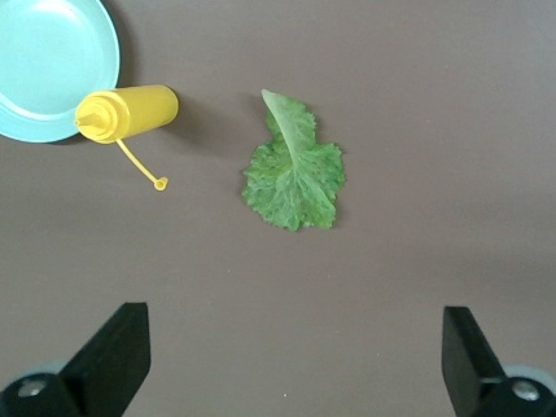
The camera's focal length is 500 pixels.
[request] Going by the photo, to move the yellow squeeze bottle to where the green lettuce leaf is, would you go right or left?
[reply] Right.
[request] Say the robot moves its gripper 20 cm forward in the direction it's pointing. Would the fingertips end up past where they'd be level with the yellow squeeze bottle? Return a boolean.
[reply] False
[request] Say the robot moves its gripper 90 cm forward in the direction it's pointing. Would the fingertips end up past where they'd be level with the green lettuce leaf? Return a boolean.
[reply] True
